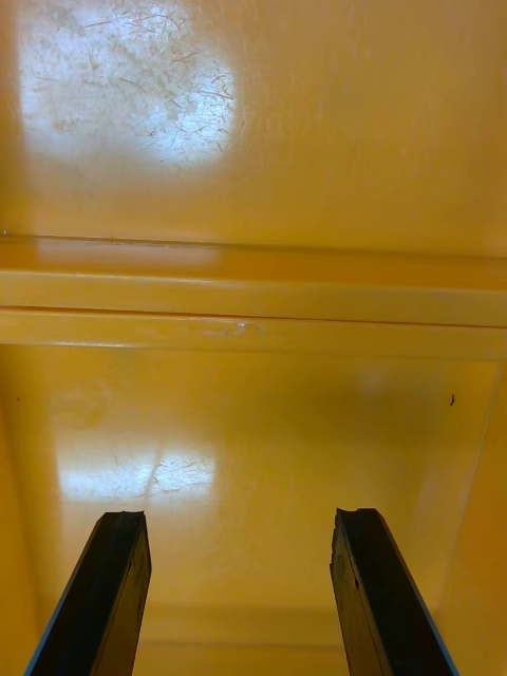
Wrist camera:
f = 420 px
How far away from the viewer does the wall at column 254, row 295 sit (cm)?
16.5 cm
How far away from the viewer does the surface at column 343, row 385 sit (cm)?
24.8 cm
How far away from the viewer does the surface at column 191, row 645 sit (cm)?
31.7 cm
